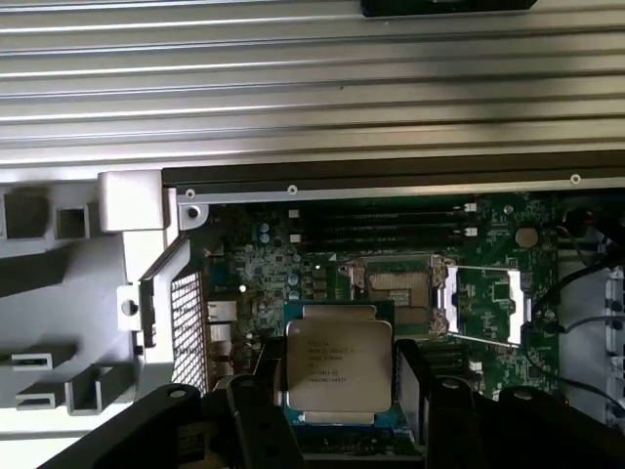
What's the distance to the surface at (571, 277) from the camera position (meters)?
about 0.304 meters

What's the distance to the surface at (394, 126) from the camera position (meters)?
about 0.356 meters

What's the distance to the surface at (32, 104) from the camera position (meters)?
about 0.352 meters

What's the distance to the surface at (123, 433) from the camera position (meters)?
about 0.079 meters

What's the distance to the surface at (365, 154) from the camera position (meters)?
about 0.356 meters

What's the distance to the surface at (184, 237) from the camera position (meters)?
about 0.201 meters

